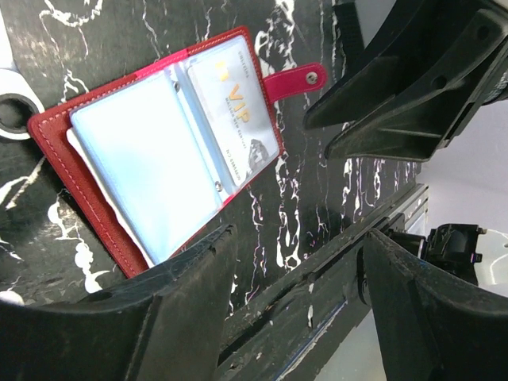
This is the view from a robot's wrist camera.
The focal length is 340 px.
Prompt: left/right distance from the fingertips to the thin whitish credit card @ 222,73
A) right 51 mm B) left 51 mm
Response: B

Prompt: The gripper tips — how far from the card holder @ 152,156?
A) 177 mm B) 96 mm C) 52 mm
Response: B

Prompt: How far should the end effector advance along its axis to be level with the thin whitish credit card @ 222,73?
A) 122 mm B) 66 mm C) 36 mm D) 20 mm
Response: A

Prompt: Estimate the camera's range to the wrench.
A) 83 mm B) 134 mm
Response: B

